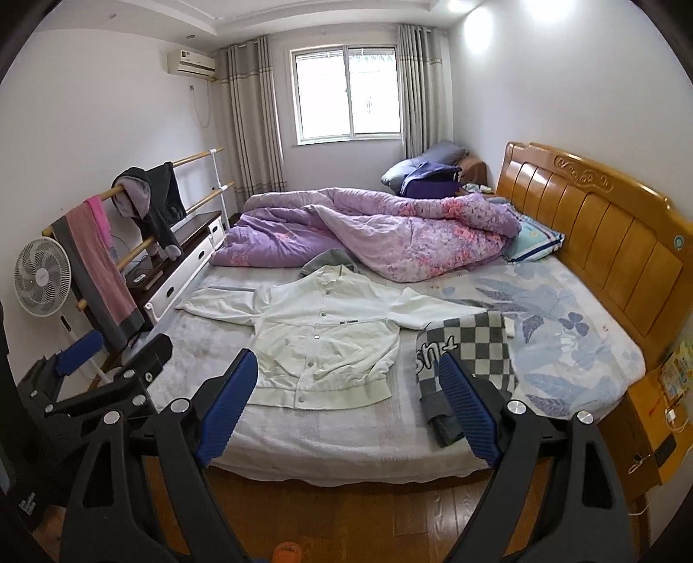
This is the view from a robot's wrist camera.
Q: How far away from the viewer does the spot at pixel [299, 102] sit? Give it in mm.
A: 2802
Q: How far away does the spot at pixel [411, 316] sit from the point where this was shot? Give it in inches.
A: 35.7
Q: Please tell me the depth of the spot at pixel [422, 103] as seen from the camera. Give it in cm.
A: 259.1
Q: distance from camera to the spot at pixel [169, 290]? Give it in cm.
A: 163.6
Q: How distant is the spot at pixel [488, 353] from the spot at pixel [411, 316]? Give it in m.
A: 0.331
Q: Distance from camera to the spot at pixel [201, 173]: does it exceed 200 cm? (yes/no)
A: Yes
